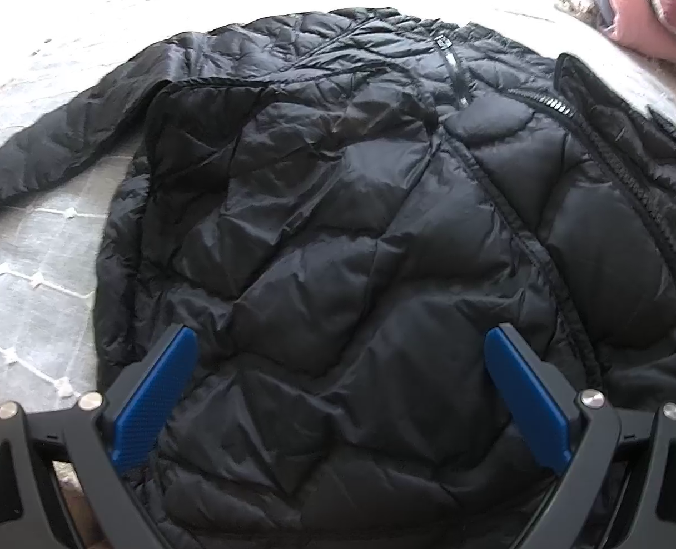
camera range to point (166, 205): 8 inches
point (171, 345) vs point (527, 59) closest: point (171, 345)
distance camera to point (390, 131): 7 inches
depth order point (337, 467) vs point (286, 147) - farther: point (286, 147)
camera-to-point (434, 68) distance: 12 inches
